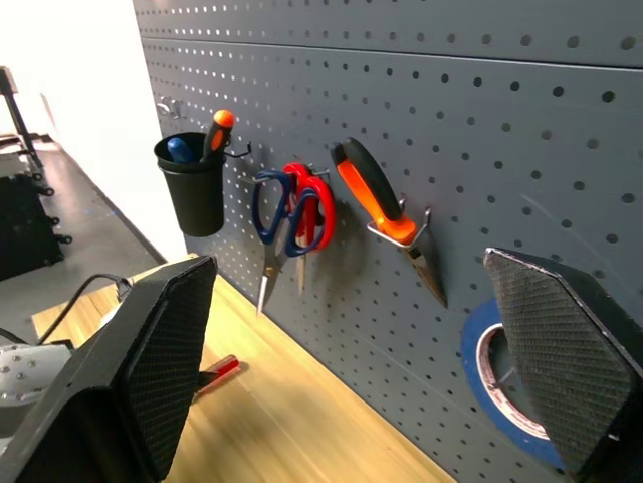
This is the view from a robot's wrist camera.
depth from camera for the point at (x=578, y=278) -> Approximately 7.7 centimeters
What depth would a depth sensor at the camera report for the point at (x=180, y=30)? -> Approximately 52.7 centimeters
distance camera the point at (x=214, y=417) -> Approximately 49.7 centimeters
Where along the depth axis is the point at (x=218, y=166), counting from the camera? -> Approximately 43.8 centimeters
